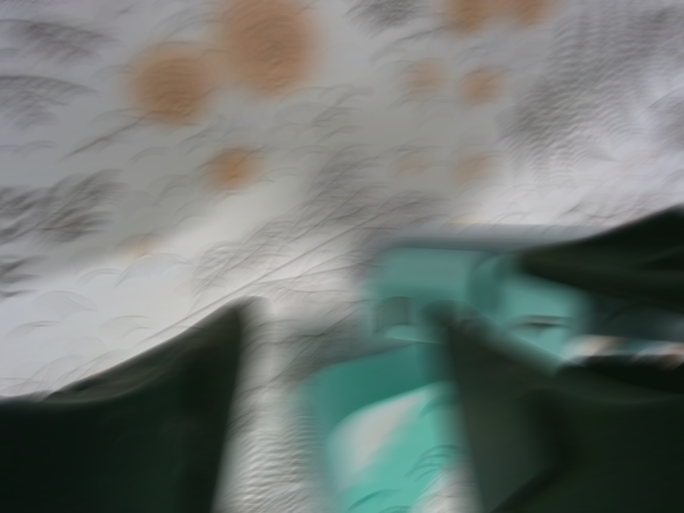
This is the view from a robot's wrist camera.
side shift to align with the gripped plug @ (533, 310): 0.062 m to the right
